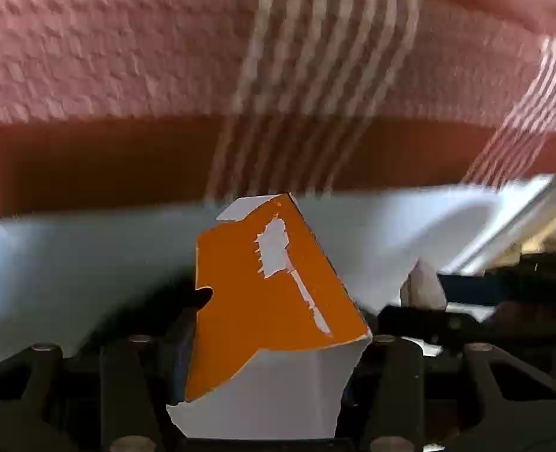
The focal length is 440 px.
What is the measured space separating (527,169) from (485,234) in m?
0.240

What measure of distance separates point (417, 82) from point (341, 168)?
0.074 metres

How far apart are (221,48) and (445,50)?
127 mm

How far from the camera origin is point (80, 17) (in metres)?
0.152

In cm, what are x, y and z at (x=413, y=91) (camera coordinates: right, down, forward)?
(7.9, -7.7, 24.0)

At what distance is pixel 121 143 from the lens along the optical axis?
0.206 metres

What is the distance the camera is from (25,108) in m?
0.170

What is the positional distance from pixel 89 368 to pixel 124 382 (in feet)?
0.048

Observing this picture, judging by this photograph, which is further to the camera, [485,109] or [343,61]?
[485,109]

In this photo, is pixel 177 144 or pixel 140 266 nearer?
pixel 177 144

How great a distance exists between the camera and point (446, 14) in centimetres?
21.0

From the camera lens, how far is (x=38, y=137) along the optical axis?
7.26 inches

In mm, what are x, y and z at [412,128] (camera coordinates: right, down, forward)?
(84, -61, 265)

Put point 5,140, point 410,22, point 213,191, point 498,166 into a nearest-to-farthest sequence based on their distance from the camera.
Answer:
point 5,140 < point 410,22 < point 213,191 < point 498,166

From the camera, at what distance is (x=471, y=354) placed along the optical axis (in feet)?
0.293

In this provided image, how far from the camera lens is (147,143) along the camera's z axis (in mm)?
212

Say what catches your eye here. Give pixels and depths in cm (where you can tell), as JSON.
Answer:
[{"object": "flattened orange cardboard snack box", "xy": [267, 295]}, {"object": "red-and-white plaid tablecloth", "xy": [148, 46], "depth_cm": 17.3}]

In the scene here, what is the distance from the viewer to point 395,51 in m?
0.214
